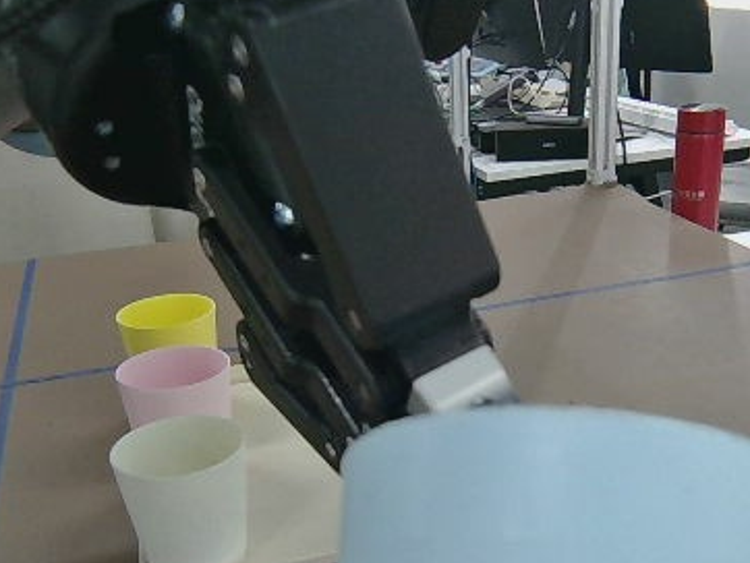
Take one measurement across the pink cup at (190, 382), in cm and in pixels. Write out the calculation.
Physical size ≈ 7.0 cm
Opposite edges: (120, 391), (229, 378)
Size in pixels = sqrt((229 - 120)^2 + (391 - 378)^2) = 110 px
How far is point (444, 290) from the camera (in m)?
0.210
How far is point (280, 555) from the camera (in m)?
0.594
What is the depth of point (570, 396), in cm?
78.4
